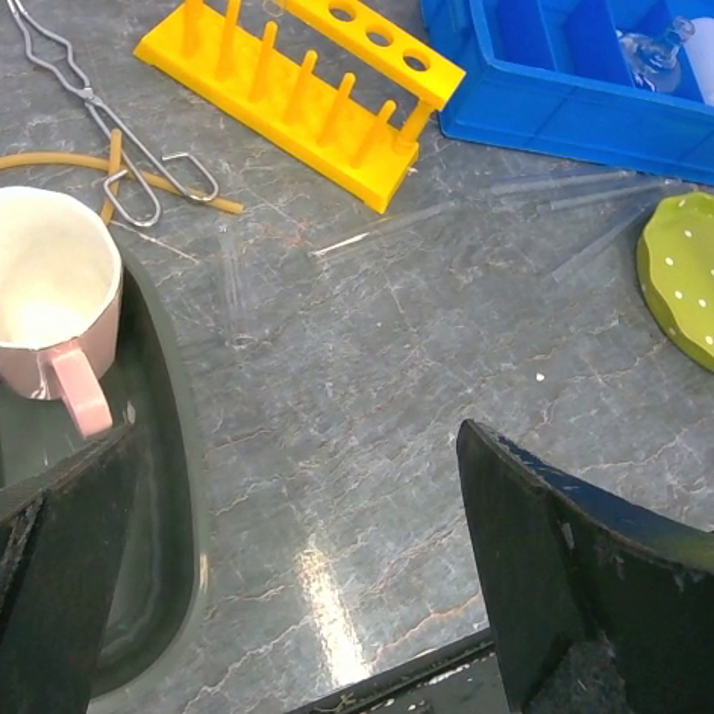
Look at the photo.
Should a planner that only sees the right half of the picture be able to grasp the yellow rack at column 231, row 67?
Answer: no
Would turning the camera left swing it away from or toward the mug?
Answer: toward
